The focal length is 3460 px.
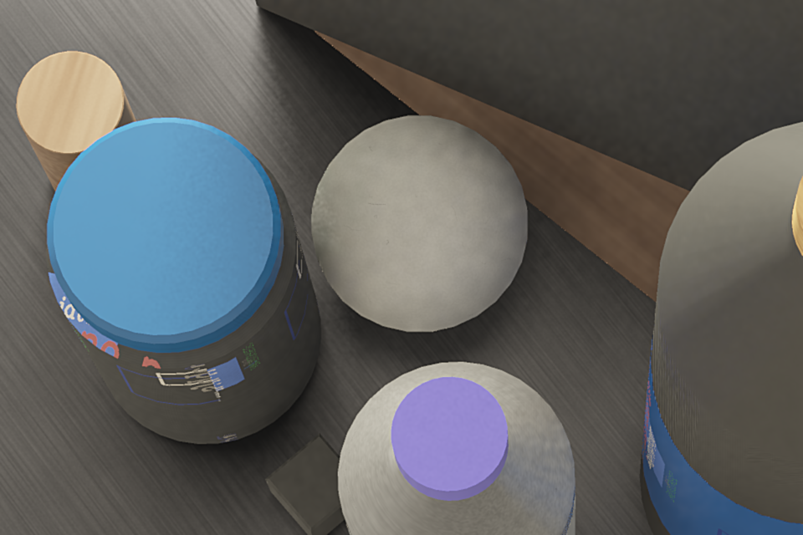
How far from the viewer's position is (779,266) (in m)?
0.800

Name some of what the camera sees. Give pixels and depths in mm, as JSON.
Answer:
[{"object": "ball", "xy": [419, 223], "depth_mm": 1031}, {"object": "jar", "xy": [185, 279], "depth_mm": 963}]

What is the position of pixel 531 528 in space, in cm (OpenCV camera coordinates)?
(3.5, 7.0, 92.7)

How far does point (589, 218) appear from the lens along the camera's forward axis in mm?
1096

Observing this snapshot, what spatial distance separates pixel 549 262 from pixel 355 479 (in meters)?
0.180

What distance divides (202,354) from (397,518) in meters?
0.089

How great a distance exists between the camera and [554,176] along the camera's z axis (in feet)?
3.610

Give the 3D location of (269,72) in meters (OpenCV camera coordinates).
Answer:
(-0.042, -0.063, 1.114)

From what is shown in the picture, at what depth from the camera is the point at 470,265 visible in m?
1.038

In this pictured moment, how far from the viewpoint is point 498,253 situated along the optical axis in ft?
3.422

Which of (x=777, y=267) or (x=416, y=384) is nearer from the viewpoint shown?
(x=777, y=267)

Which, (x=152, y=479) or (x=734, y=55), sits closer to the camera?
(x=734, y=55)

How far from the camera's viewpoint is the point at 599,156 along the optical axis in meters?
1.101

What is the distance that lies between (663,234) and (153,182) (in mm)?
197

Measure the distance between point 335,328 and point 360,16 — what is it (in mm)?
99

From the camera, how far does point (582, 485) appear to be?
42.33 inches

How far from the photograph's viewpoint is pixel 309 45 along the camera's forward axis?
3.661ft

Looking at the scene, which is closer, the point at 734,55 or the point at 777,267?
the point at 777,267
